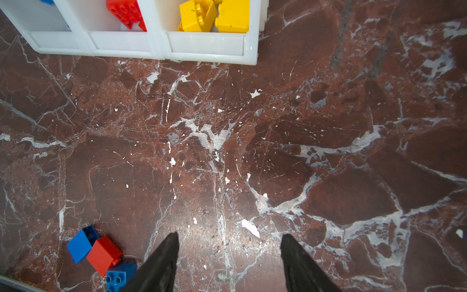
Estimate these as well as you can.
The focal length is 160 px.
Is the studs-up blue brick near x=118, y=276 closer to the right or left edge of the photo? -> left
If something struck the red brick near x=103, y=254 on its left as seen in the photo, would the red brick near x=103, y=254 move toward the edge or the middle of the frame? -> the middle
